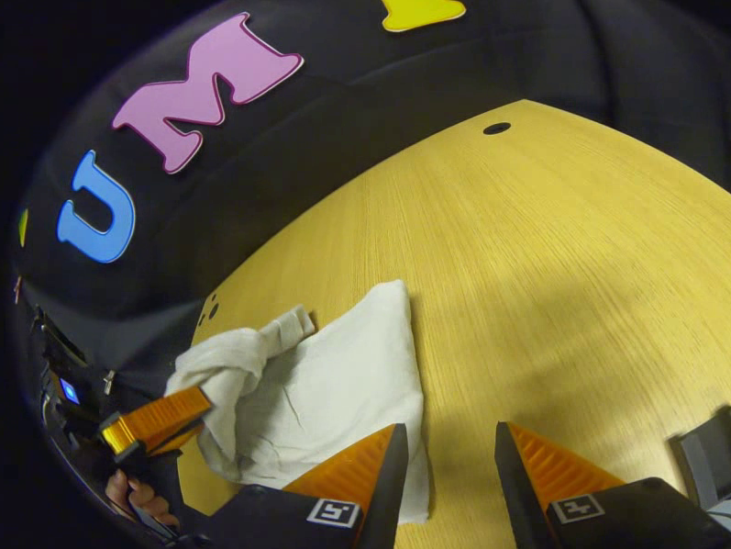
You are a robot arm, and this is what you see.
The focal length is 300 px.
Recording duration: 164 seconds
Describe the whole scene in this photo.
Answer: A wide-angle view shows a light wooden tabletop with a white piece of fabric lying on it, partly bunched up and held by an orange and black gripper. Another gripper's orange and black jaws are at the bottom edge. Behind the table is a black backdrop with colourful letters on it.
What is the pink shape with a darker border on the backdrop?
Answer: The letter M
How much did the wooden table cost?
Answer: Can't tell from the photo.
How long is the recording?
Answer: 164 seconds
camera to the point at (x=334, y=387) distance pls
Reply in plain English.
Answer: Along the camera's viewing axis, the point at (x=334, y=387) is 27.8 centimeters out.
